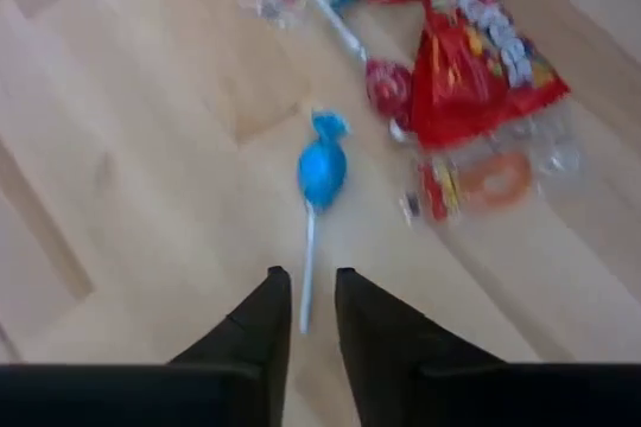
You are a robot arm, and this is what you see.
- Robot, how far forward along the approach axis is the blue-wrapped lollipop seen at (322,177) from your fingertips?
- 5.9 cm
